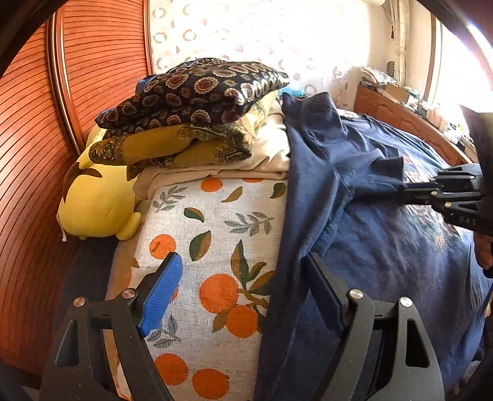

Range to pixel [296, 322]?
9.1 cm
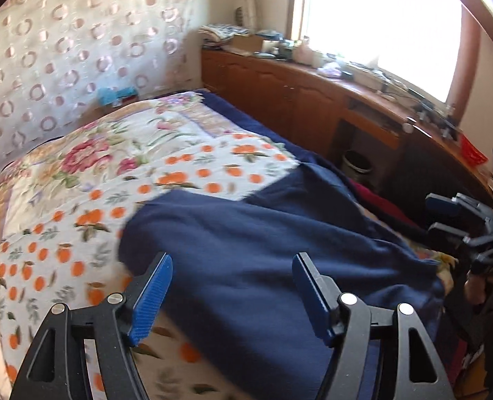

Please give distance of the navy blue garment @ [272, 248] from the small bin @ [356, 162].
143.0 cm
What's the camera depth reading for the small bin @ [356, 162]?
135.6 cm
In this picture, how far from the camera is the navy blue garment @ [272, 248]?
18.9 cm
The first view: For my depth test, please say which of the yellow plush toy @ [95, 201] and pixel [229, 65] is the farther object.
The yellow plush toy @ [95, 201]
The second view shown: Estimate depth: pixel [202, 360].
14.5 cm
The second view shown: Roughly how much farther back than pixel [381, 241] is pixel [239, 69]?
123.4 cm
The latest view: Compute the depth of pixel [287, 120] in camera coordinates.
137.8 cm
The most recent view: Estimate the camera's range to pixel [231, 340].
11.9 cm
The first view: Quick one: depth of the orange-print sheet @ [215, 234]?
13.6 cm
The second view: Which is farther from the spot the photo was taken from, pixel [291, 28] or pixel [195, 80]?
Pixel [195, 80]
